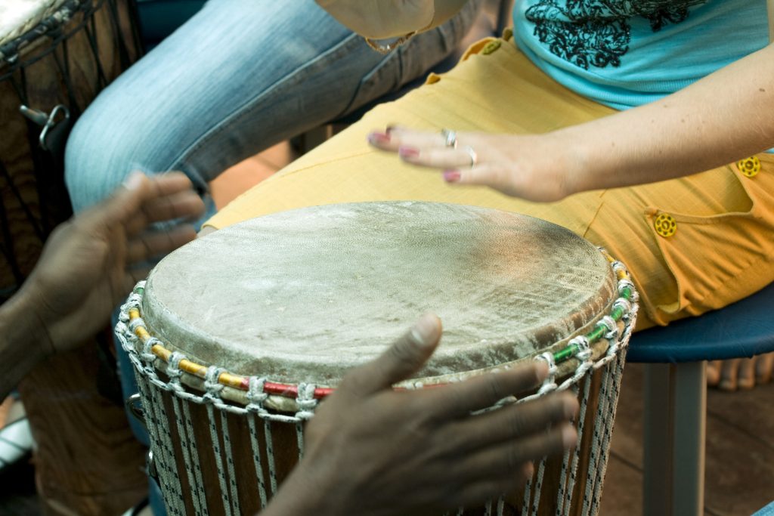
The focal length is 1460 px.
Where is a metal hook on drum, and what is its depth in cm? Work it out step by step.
Position in the image: (45, 120)
Edge pixels: (22, 114), (69, 118)
Size in the image = sqrt((69 - 22)**2 + (118 - 114)**2) = 47 px
True size ~ 4.8 cm
Depth = focal length * true size / size in the image = 1460 * 4.8 / 47 = 149.1 cm
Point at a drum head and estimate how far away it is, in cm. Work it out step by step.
Position in the image: (375, 287)
Edge pixels: (142, 302), (614, 279)
Size in the image = sqrt((614 - 142)**2 + (302 - 279)**2) = 473 px
True size ~ 33.9 cm
Depth = focal length * true size / size in the image = 1460 * 33.9 / 473 = 104.6 cm
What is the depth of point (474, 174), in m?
1.036
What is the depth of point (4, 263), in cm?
150.9
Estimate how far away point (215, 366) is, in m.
0.983
